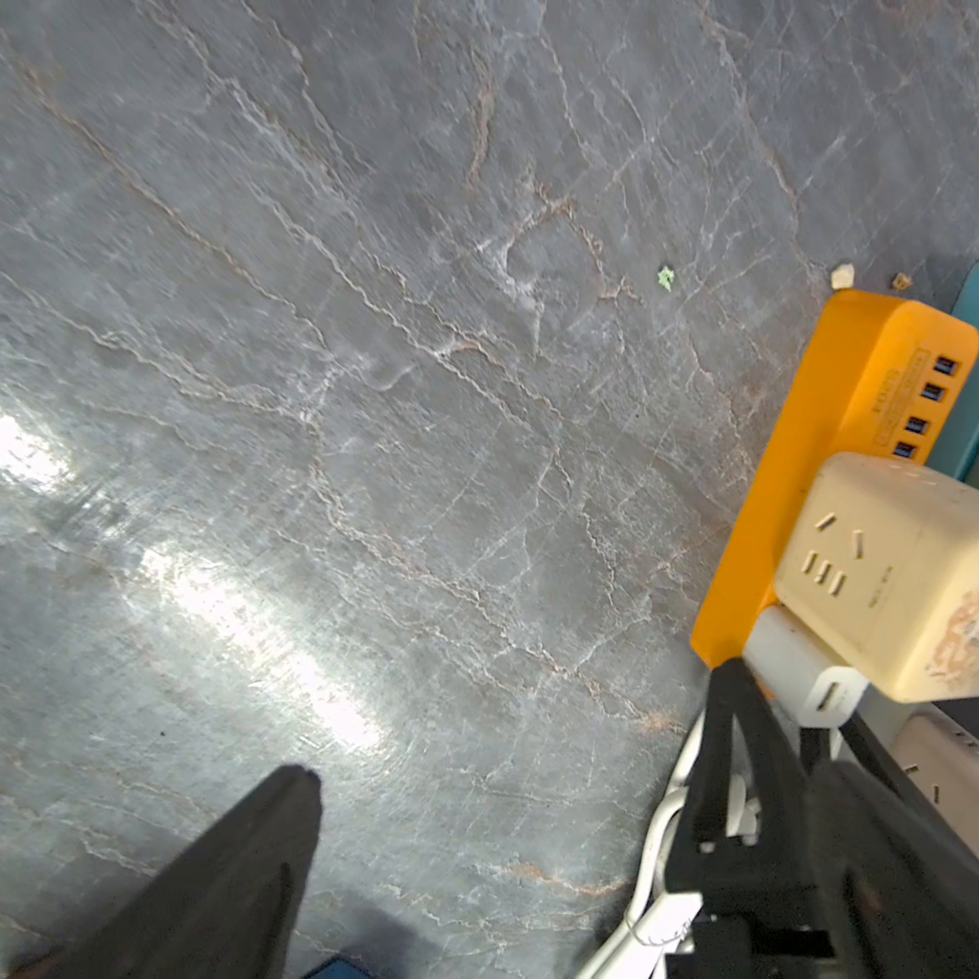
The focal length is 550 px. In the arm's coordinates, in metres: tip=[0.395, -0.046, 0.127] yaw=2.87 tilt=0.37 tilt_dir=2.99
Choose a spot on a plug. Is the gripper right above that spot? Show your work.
Plug: at (919, 573)
Going straight down, the gripper lands at: (435, 505)
Gap right in the picture ≈ 0.126 m
Gap up in the picture ≈ -0.003 m
Picture right, in the arm's axes = (cos(yaw), sin(yaw)) = (cos(2.87), sin(2.87)) = (-0.963, 0.268)
Picture up, in the arm's axes = (-sin(yaw), cos(yaw)) = (-0.268, -0.963)
Move = gap right × picture right + gap up × picture up = 0.126 × (-0.963, 0.268) + (-0.003) × (-0.268, -0.963) = (-0.121, 0.037) m
Target = tip + move = (0.395, -0.046) + (-0.121, 0.037) = (0.274, -0.009) m
Distance to move = √((-0.121)² + 0.037²) = 0.127 m
Lined up (within 0.02 m)? 0.127 ≥ 0.02, so no
